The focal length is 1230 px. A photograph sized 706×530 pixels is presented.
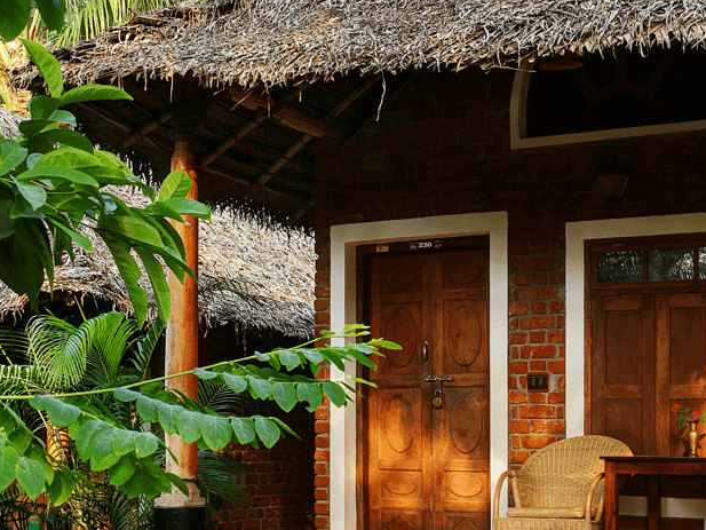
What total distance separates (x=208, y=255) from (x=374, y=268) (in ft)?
9.59

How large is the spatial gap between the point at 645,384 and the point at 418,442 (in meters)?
1.55

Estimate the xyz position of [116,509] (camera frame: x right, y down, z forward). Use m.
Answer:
(-1.41, 1.45, 7.17)

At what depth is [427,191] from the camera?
793cm

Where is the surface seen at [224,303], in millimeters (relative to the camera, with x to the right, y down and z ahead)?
(-1055, 322, 10028)

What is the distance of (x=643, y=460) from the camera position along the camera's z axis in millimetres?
6382

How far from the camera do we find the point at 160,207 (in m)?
1.28

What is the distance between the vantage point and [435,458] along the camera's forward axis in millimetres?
7911

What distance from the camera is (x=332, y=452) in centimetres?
791

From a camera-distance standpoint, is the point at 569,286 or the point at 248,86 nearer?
the point at 248,86

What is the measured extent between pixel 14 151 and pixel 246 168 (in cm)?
707

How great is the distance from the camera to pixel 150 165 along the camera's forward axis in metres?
8.11

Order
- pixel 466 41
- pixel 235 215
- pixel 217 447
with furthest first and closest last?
pixel 235 215 > pixel 466 41 > pixel 217 447

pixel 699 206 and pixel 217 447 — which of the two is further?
pixel 699 206

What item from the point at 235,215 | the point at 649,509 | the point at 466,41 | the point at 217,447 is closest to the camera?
the point at 217,447

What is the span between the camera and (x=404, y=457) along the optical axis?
315 inches

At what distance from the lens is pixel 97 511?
734 centimetres

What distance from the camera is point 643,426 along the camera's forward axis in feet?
23.8

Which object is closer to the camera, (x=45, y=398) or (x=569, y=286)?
(x=45, y=398)

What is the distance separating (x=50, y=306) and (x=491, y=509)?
159 inches

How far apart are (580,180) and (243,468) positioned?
353 cm

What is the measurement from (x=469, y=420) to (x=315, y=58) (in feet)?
9.32

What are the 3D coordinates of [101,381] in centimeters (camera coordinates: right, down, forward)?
(-130, 60, 624)
